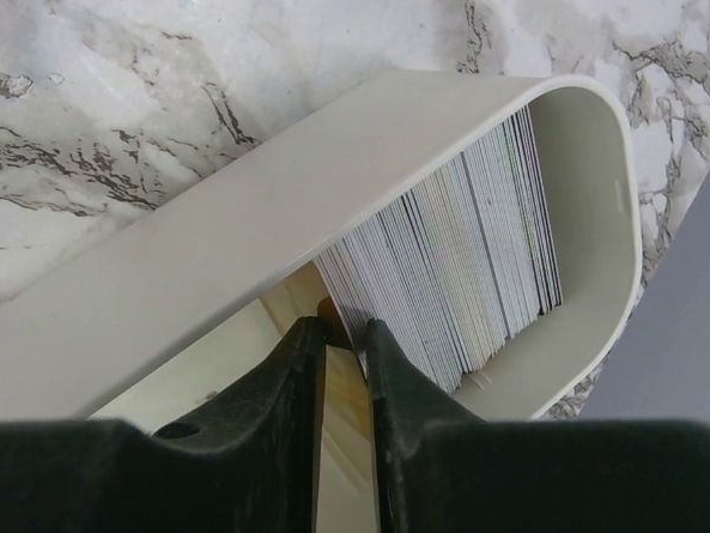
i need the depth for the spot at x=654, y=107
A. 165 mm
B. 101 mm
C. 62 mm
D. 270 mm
D.
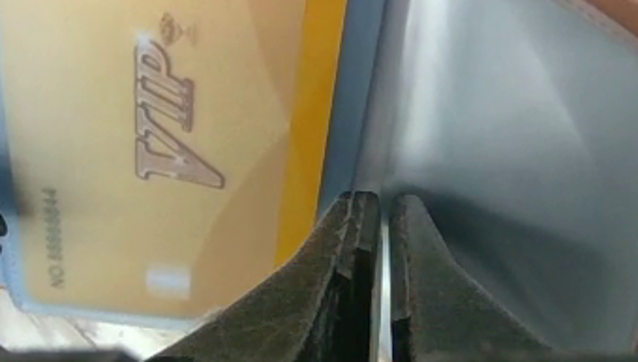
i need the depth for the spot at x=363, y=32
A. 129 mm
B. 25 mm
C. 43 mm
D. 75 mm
A.
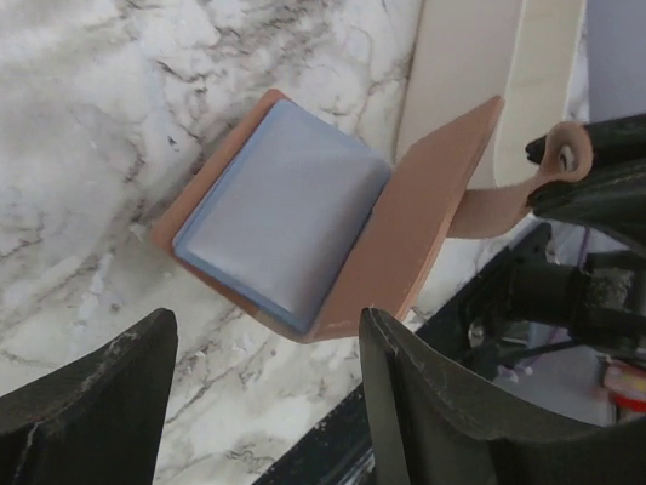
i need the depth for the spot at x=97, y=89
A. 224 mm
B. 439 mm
A.
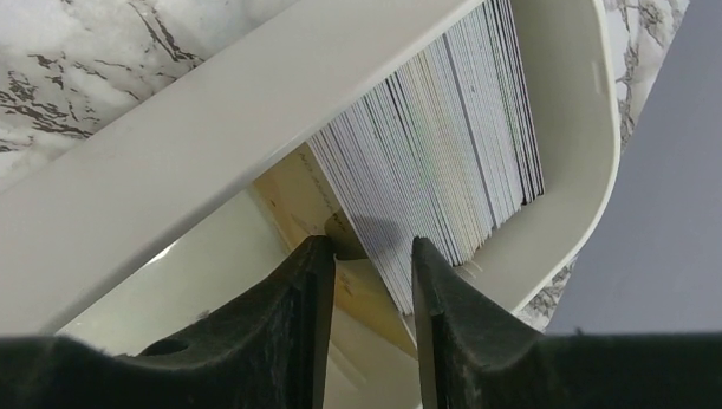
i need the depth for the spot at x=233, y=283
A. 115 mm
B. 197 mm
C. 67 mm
B.
